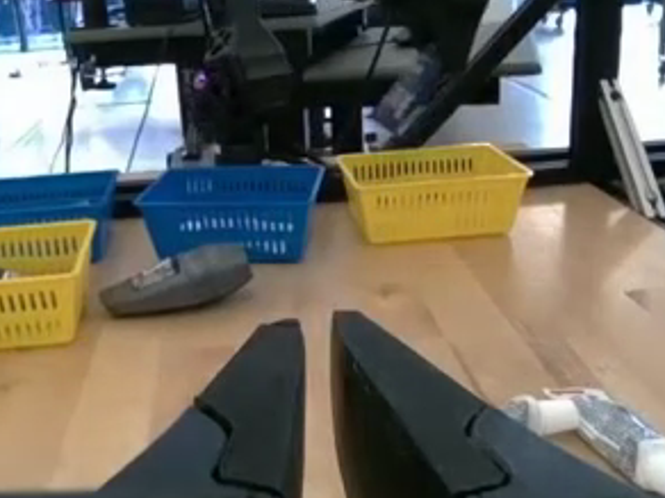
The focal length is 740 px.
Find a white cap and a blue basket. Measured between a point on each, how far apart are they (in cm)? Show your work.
White cap: at (661, 474), depth ≈ 31.9 cm
Blue basket: at (242, 219), depth ≈ 61.2 cm
Difference in the image plane ≈ 21.1 cm
Depth difference = 61.2 - 31.9 = 29.3 cm
Total distance = sqrt(difference in the image plane^2 + depth difference^2) = sqrt(21.1^2 + 29.3^2) = 36.1 cm
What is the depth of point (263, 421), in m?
0.071
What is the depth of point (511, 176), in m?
0.614
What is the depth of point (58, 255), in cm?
58.6
